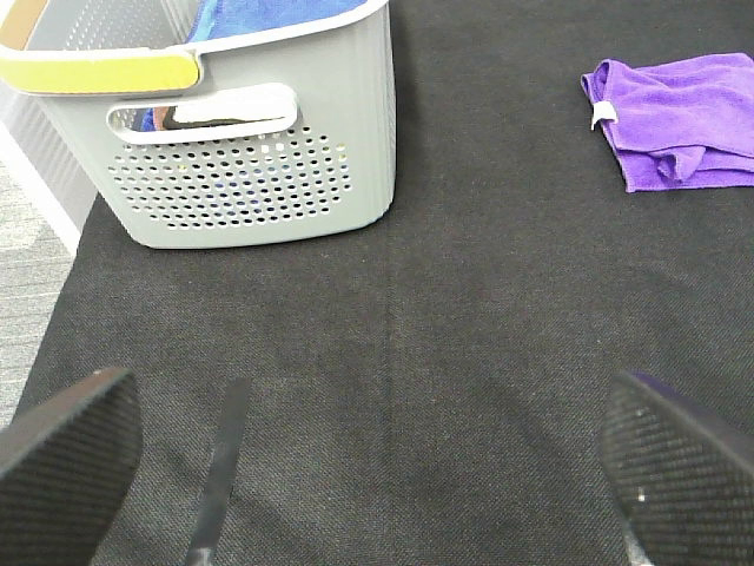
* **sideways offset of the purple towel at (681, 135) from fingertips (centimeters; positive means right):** +24
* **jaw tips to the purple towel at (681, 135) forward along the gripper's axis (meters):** 0.35
